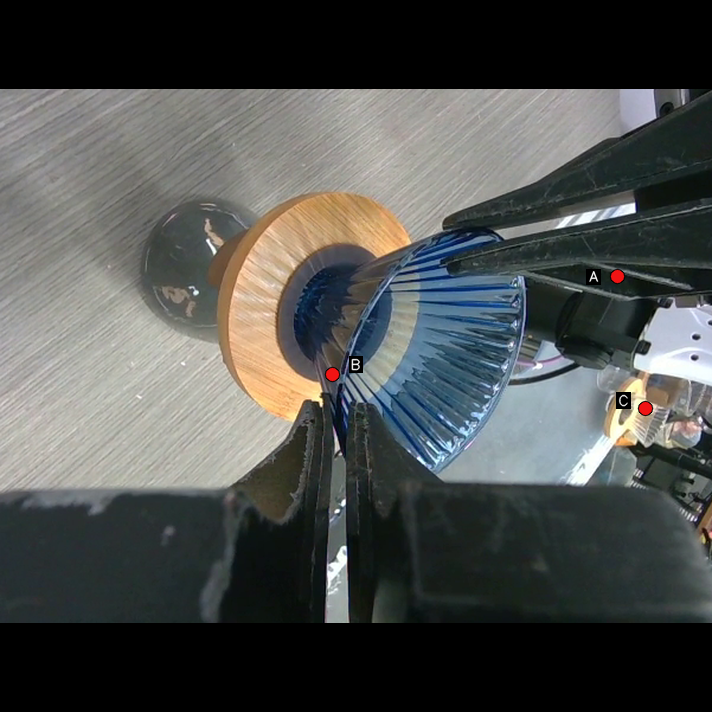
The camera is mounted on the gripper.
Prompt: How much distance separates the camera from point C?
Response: Along the camera's viewing axis, point C is 84.7 centimeters out.

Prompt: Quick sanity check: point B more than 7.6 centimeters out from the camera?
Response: yes

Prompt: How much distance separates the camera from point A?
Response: The estimated depth of point A from the camera is 16.8 centimeters.

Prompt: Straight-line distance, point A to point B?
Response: Point B lies at a distance from point A of about 11.0 centimeters.

